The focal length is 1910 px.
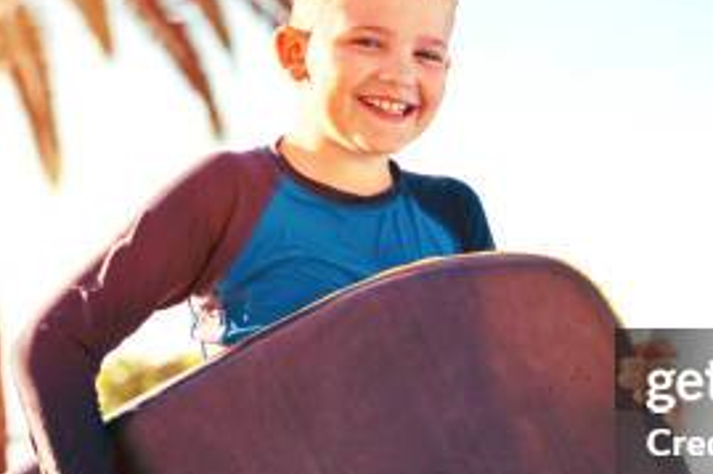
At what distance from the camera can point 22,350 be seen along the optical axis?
175 cm

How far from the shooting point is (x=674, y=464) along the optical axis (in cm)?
165

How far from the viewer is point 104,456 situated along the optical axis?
1740 millimetres

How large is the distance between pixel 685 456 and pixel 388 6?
0.51 metres

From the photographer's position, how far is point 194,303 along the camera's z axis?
1.92m

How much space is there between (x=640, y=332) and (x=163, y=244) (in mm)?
448

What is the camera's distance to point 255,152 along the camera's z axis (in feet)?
6.01

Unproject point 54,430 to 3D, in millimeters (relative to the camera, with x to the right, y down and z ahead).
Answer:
(-268, 172, 1723)

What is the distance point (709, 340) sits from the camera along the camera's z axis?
2062mm

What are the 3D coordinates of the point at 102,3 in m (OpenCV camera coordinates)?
(-1.13, -1.04, 8.63)

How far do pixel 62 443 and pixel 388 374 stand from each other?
0.30 m

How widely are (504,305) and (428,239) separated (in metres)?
0.26

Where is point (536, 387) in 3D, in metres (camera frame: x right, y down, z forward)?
(0.16, 0.13, 1.68)

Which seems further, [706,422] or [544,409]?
[706,422]

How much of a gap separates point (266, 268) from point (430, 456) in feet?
0.85

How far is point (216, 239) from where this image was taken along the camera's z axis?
1815 millimetres

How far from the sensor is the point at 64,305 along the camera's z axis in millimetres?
1764

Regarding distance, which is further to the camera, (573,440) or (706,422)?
(706,422)

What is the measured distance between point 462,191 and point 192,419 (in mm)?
397

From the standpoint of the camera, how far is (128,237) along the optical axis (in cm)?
177
